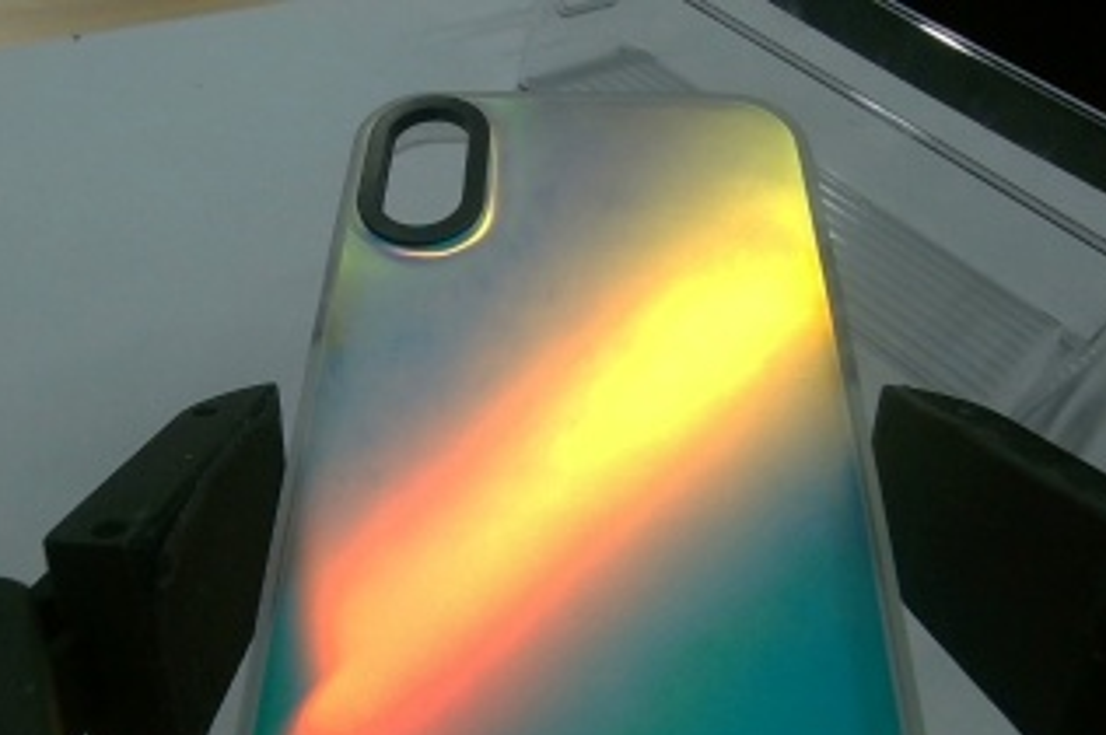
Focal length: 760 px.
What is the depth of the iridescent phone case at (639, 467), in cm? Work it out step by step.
Actual span ~ 6.1 cm
Opposite edges: (299, 467), (859, 467)
Span in pixels = 859 - 299 = 560 px
Distance from the camera = focal length * actual span / span in pixels = 760 * 6.1 / 560 = 8.3 cm
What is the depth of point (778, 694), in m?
0.074
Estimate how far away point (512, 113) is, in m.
0.109
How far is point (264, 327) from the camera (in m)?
0.232
